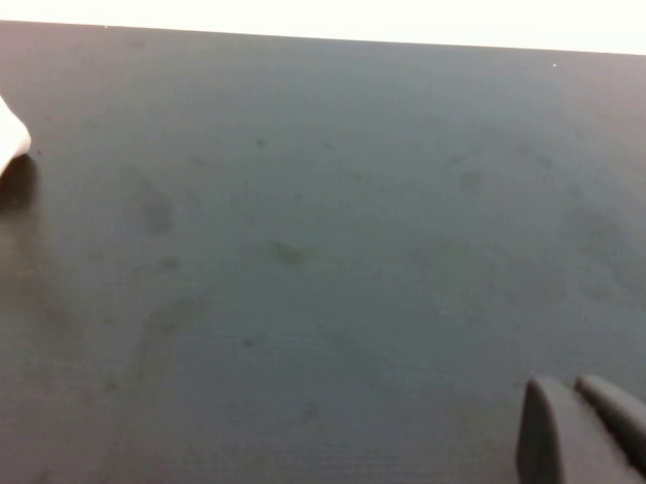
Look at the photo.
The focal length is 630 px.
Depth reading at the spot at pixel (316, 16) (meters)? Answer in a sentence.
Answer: I'd estimate 0.530 m.
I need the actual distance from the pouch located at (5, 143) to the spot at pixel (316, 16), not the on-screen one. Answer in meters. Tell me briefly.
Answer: About 0.287 m, straight-line.
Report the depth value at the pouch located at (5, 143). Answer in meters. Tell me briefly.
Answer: Estimated at 0.338 m.
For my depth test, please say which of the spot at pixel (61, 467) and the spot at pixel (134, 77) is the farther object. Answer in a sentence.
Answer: My answer is the spot at pixel (134, 77).
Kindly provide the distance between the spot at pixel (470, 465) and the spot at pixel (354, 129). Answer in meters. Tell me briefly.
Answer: Approximately 0.233 m.
